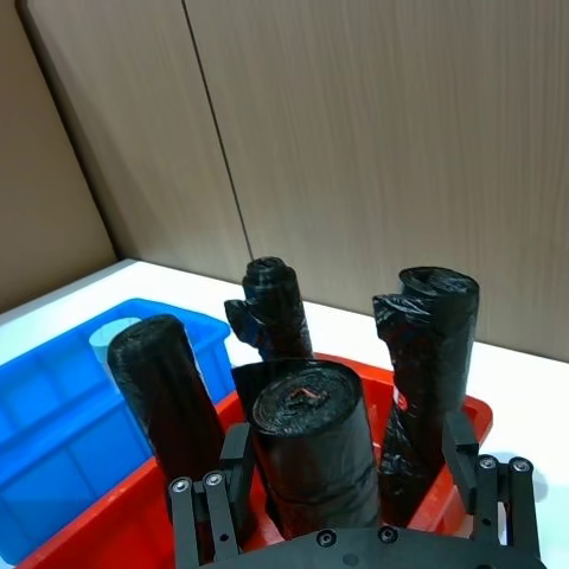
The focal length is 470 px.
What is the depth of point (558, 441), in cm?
34.9
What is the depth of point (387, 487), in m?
0.302
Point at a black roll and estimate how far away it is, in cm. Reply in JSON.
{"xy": [269, 320], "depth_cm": 31.5}
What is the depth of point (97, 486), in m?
0.362
